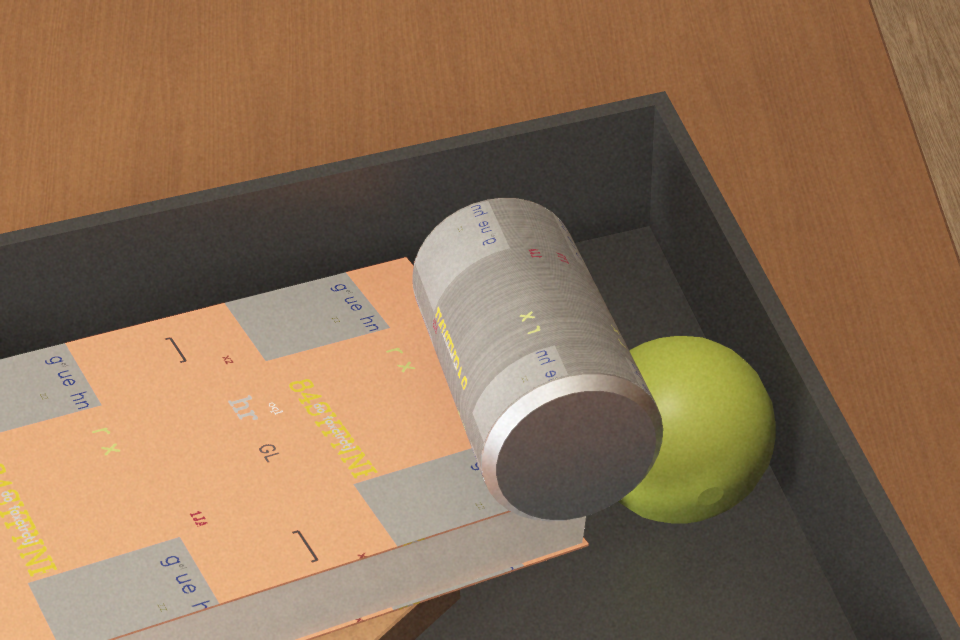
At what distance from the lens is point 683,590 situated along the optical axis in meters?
0.741

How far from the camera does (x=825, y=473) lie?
0.715m

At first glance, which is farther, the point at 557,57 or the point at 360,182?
the point at 557,57

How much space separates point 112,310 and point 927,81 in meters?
1.624

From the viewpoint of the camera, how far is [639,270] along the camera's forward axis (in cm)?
85.9

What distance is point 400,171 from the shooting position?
812 millimetres

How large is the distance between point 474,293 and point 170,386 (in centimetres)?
12.7

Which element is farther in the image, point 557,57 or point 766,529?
point 557,57

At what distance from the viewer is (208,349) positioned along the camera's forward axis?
75.9 centimetres

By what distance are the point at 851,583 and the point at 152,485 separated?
259 millimetres

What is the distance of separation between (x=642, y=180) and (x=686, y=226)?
0.147 feet

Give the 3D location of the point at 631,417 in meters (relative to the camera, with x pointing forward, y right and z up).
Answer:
(0.667, 0.052, -0.034)

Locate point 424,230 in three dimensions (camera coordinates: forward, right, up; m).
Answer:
(0.840, -0.024, 0.039)

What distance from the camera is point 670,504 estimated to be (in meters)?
0.726

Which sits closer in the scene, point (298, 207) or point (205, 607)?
point (205, 607)

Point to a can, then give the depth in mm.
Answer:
(534, 362), 664 mm

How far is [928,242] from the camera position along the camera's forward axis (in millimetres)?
869

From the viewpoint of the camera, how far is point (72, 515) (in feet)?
2.226
